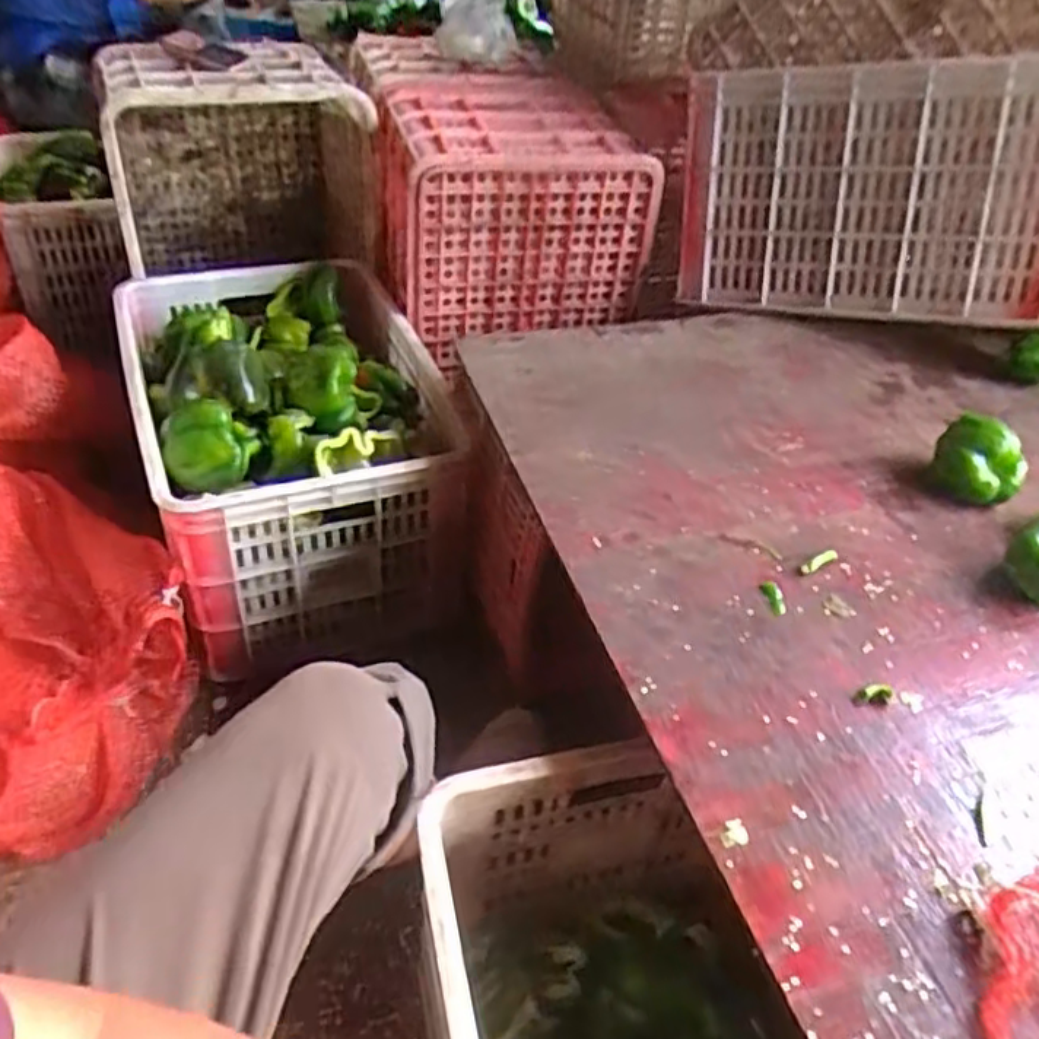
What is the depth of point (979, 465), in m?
0.831
